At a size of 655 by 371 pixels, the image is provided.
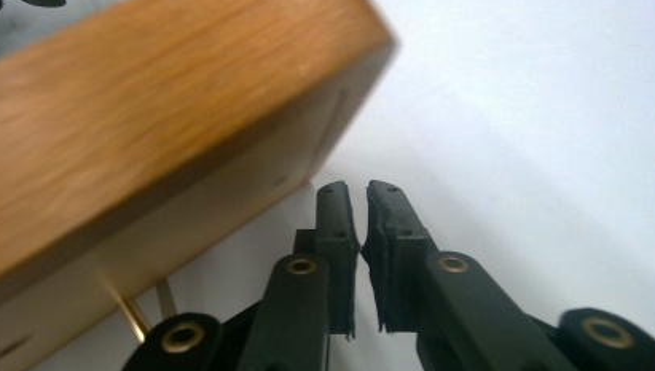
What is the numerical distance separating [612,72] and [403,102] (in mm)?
104

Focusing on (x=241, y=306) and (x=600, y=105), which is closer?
(x=241, y=306)

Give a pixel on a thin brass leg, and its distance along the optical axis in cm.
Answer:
(137, 317), 13.8 cm

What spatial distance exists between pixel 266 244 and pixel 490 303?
0.10 meters

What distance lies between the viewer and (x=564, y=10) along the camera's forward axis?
7.58 inches

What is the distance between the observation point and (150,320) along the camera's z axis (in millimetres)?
138

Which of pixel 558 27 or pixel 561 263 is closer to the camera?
pixel 561 263

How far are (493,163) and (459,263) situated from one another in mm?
101

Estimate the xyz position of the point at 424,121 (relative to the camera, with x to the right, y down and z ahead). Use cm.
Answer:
(4.7, -3.1, 16.8)

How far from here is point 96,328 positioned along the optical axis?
0.14 m

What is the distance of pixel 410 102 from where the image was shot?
0.571 feet

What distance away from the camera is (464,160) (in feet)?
0.51

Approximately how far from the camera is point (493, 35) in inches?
7.45

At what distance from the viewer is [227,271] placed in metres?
0.14

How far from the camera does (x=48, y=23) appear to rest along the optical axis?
23.5cm

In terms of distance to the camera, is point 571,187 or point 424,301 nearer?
point 424,301

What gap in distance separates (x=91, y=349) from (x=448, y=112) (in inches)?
7.28

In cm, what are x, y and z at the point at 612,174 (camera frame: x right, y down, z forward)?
(12.2, -0.5, 14.7)
